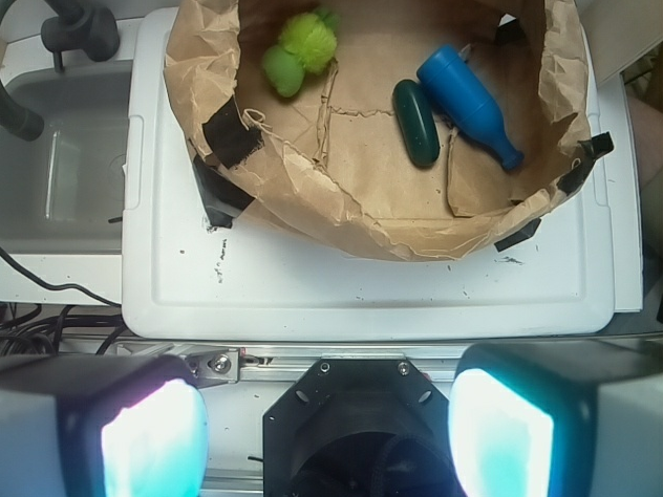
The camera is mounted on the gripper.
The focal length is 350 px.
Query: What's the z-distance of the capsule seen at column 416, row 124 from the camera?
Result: ~278 millimeters
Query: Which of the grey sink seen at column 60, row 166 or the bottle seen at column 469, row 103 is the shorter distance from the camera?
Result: the bottle
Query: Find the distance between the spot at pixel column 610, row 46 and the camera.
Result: ~277 millimeters
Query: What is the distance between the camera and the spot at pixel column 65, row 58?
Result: ~309 millimeters
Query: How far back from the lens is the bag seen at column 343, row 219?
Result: ~165 millimeters
